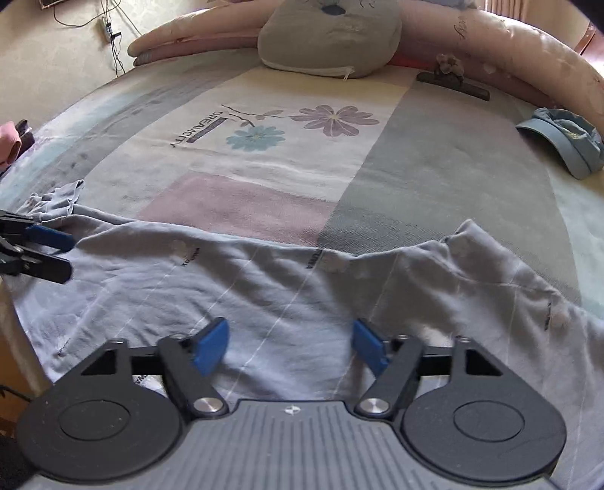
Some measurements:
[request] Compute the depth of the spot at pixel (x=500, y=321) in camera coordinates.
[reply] 142 millimeters
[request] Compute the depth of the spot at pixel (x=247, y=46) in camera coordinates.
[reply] 715 millimeters
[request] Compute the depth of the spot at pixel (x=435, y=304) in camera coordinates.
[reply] 155 millimeters
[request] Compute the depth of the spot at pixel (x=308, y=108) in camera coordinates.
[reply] 360 millimeters
